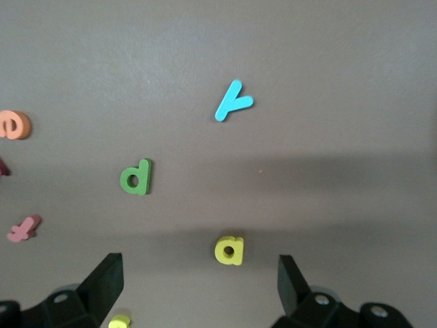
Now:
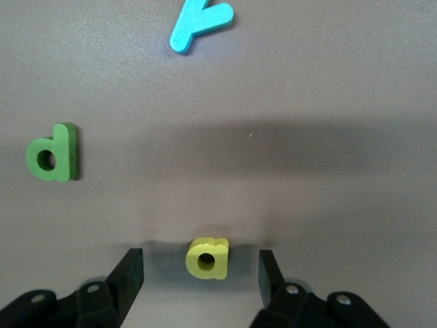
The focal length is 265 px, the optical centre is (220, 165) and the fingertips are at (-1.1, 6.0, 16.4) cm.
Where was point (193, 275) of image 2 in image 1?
[219, 261]
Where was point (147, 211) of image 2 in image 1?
[191, 216]
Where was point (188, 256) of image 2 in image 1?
[216, 247]
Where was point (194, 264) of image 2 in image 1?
[220, 253]
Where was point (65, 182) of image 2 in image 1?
[143, 195]
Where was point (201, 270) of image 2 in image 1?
[224, 257]
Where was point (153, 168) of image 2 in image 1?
[197, 188]
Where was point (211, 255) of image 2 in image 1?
[232, 248]
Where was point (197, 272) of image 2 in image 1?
[222, 259]
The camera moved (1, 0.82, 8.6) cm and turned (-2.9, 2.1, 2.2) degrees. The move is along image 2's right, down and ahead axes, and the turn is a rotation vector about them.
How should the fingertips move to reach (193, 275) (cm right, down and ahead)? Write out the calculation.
Same point in image 1: (219, 261)
Lens distortion: small
Corrected for the turn = (219, 261) rotated by (2.9, -2.1, -2.2) degrees = (213, 246)
Parallax in y = 246 - 275 = -29 px
Pixels from centre = 246 - 165 = 81 px
Depth = (focal length * move down - pixels from centre * move ahead) / parallax = (265 * 0.82 - 81 * 8.6) / (-29) = (217.3 - 696.6) / (-29) = -479.3 / (-29) = 16.5 cm
Right of the camera = (x - centre x) * depth / focal length = (193 - 220) * 16.5 / 265 = -1.7 cm
Down from the camera = (y - centre y) * depth / focal length = (275 - 165) * 16.5 / 265 = 6.8 cm
Offset = (right, down, depth) - fingertips = (-1.7, 6.8, 16.5) - (-1.1, 6.0, 16.4) = (-0.6, 0.8, 0.1) cm
Is that point where the fingertips would close? yes
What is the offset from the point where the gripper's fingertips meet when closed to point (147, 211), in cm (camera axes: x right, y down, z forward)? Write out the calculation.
Same point in image 1: (191, 216)
Lens distortion: small
Corrected for the turn = (191, 216) rotated by (2.9, -2.1, -2.2) degrees = (183, 204)
Parallax in x = 183 - 147 = 36 px
Pixels from centre = 183 - 220 = -37 px
Depth = (focal length * move right - pixels from centre * move ahead) / parallax = (265 * 1 - (-37) * 8.6) / 36 = (265 - (-318.2)) / 36 = 583.2 / 36 = 16.2 cm
Right of the camera = (x - centre x) * depth / focal length = (147 - 220) * 16.2 / 265 = -4.5 cm
Down from the camera = (y - centre y) * depth / focal length = (211 - 165) * 16.2 / 265 = 2.8 cm
Offset = (right, down, depth) - fingertips = (-4.5, 2.8, 16.2) - (-1.1, 6.0, 16.4) = (-3.4, -3.2, -0.2) cm
Is that point where the fingertips would close? no
